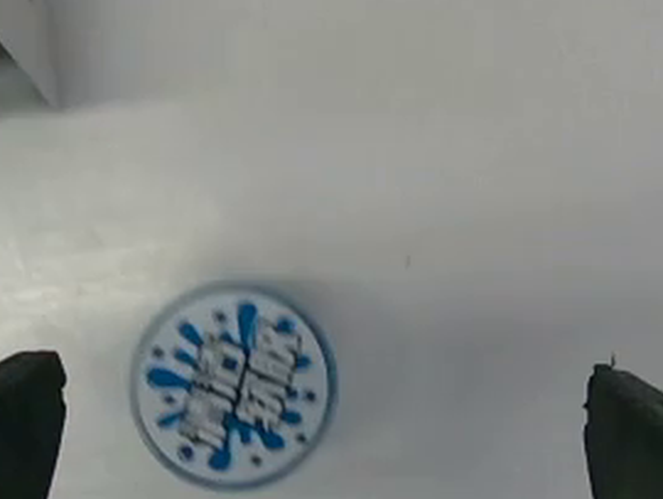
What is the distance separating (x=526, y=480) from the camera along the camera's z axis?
0.37 metres

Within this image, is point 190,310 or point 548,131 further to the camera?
point 548,131

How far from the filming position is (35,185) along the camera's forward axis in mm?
356

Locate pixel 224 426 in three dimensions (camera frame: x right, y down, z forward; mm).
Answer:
(-32, 54, 293)

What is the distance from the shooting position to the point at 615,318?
14.95 inches

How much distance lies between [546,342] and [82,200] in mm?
185

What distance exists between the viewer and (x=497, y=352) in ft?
1.23

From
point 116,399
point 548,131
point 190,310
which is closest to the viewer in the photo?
point 190,310

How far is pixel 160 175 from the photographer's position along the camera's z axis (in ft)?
1.19

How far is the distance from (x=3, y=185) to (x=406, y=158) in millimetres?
150

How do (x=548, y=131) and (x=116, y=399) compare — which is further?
(x=548, y=131)

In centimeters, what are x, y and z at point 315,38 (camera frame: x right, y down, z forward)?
(-0.6, -8.0, 37.0)

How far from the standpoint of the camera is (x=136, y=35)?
0.36 metres

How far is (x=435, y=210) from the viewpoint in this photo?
0.37m

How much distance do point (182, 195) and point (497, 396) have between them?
0.469 feet

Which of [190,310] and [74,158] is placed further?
[74,158]

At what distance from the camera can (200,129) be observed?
0.36 metres

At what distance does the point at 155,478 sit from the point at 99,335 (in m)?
0.06

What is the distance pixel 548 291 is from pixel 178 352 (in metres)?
0.16

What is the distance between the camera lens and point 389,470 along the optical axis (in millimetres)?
367

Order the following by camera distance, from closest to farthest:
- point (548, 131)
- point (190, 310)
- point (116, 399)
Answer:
point (190, 310), point (116, 399), point (548, 131)

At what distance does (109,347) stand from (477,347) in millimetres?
139

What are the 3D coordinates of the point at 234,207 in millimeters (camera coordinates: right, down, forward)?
(-36, -15, 364)
